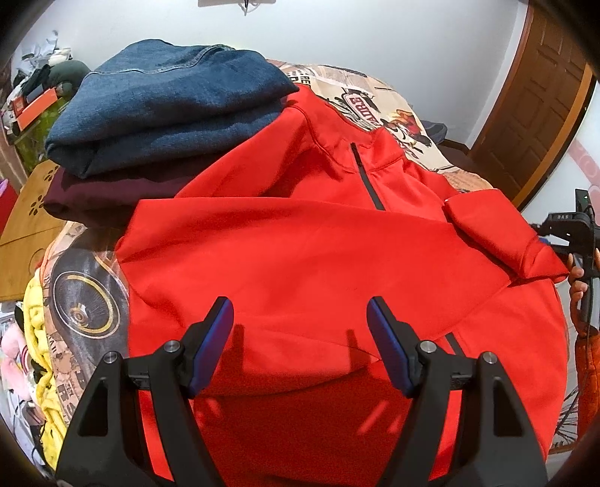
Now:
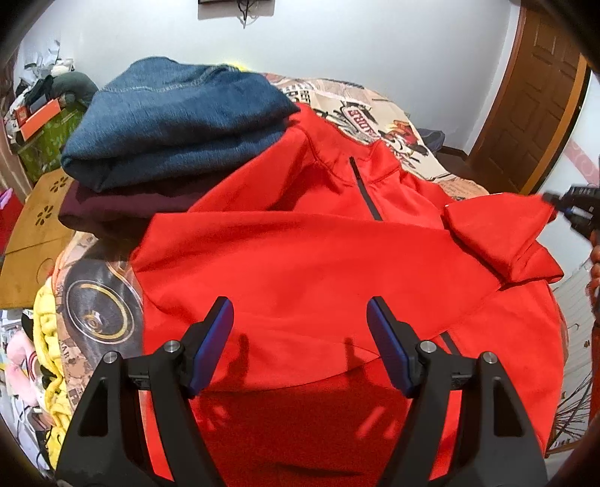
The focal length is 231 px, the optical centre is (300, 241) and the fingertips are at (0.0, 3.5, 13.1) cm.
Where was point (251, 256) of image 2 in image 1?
[242, 246]
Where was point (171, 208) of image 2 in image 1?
[158, 194]
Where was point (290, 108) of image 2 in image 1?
[288, 87]
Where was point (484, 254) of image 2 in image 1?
[491, 247]
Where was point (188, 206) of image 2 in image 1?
[175, 192]
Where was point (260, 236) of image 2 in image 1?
[252, 224]
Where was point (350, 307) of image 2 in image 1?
[348, 304]
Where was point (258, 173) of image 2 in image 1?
[251, 156]
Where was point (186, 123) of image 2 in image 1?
[173, 102]
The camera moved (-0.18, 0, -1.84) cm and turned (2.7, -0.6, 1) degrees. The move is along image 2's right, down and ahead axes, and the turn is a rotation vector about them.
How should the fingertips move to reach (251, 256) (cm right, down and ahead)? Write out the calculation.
In image 1: (242, 246)
Lens distortion: small
With the camera's turn undone = (242, 246) rotated by (-2.7, 0.6, -1) degrees = (245, 258)
Parallax in x = 245 - 251 = -6 px, too small to triangulate
Depth ≈ 21.0 cm
Right of the camera = (x - centre x) × depth / focal length = (251 - 300) × 21.0 / 231 = -4.5 cm
Down from the camera = (y - centre y) × depth / focal length = (256 - 241) × 21.0 / 231 = 1.4 cm
Offset = (right, down, depth) - fingertips = (-4.5, 1.4, 21.0) - (0.0, 3.5, 13.1) = (-4.5, -2.1, 7.9) cm
Between the fingers? no
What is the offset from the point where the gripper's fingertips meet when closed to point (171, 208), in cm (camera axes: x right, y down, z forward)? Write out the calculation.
In image 1: (158, 194)
Lens distortion: too large to triangulate
Depth ≈ 19.5 cm
Right of the camera ≈ -12.3 cm
Down from the camera ≈ -3.1 cm
Offset = (right, down, depth) - fingertips = (-12.3, -3.1, 19.5) - (0.0, 3.5, 13.1) = (-12.3, -6.6, 6.4) cm
Between the fingers? no
